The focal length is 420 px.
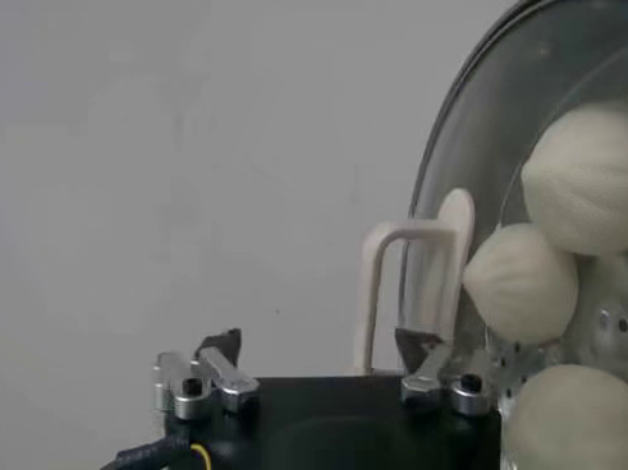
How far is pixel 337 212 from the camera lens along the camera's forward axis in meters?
0.511

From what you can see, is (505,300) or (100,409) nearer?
(505,300)

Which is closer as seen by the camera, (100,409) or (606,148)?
(606,148)

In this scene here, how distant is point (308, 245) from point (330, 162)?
0.103 metres

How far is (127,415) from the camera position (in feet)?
1.673

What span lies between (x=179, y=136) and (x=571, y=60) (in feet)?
1.294

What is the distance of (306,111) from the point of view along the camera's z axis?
497 millimetres

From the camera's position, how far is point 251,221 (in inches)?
19.79

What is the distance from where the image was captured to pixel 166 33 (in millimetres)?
479

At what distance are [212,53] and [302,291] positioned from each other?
30.0 centimetres

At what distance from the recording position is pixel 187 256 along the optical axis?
50.0cm

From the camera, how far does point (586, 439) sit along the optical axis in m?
0.191

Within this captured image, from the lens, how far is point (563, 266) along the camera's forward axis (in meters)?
0.244

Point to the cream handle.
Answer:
(371, 289)

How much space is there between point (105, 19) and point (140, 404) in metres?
0.463

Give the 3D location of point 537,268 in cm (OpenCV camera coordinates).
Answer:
(12.9, 2.0, 24.6)

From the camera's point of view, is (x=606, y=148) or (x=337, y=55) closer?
(x=606, y=148)

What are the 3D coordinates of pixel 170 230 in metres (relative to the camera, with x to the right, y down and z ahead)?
(-0.172, -0.005, 0.498)
